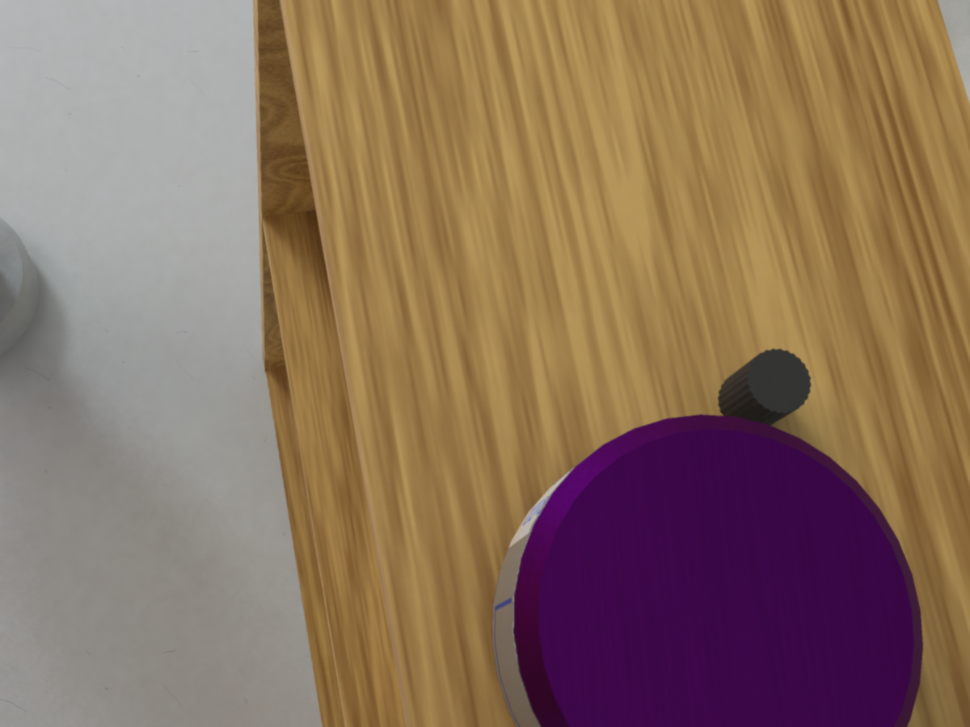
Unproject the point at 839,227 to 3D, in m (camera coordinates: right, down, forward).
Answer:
(0.088, -0.034, 0.321)

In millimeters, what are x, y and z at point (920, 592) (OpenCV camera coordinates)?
(101, 53, 298)

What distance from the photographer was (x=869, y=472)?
0.304 meters

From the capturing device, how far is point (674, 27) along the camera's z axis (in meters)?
0.329

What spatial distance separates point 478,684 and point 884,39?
19.7 cm

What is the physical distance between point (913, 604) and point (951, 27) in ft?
2.513

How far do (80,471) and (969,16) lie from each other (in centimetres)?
69.1

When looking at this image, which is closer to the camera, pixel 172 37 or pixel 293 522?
pixel 293 522

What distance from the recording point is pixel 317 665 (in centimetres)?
75.7

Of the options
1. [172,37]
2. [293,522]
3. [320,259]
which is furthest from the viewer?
[172,37]

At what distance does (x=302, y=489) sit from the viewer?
0.784 m

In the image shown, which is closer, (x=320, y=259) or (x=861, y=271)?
(x=861, y=271)

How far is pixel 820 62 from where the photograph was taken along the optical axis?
0.333 meters

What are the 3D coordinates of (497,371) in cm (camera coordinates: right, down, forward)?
(0.3, 0.2, 29.6)

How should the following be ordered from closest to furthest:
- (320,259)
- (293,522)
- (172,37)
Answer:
(320,259) < (293,522) < (172,37)

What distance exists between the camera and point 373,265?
29.9 cm

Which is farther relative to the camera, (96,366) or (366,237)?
(96,366)

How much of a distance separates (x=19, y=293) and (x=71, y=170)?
10.3 cm

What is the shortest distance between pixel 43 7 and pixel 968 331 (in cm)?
71.3

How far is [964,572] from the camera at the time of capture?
0.988 ft

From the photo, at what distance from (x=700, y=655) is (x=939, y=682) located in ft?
0.251

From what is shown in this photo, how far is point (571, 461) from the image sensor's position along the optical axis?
293 mm

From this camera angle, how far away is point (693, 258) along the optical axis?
1.023 ft
